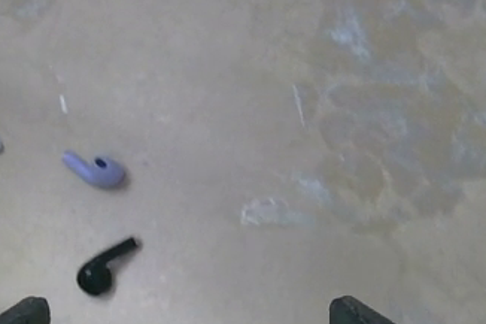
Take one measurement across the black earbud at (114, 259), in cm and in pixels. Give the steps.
Actual size ≈ 3.2 cm
Opposite edges: (84, 290), (134, 239)
Apparent size = √((134 − 84)² + (290 − 239)²) = 71 px
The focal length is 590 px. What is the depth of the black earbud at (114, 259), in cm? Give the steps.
Distance from the camera = focal length × actual size ÷ apparent size = 590 × 3.2 ÷ 71 = 26.6 cm
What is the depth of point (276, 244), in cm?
25.7
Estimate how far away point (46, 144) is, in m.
0.29
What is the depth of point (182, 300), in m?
0.26
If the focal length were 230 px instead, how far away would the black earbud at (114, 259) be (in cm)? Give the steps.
Distance from the camera = focal length × actual size ÷ apparent size = 230 × 3.2 ÷ 71 = 10.4 cm
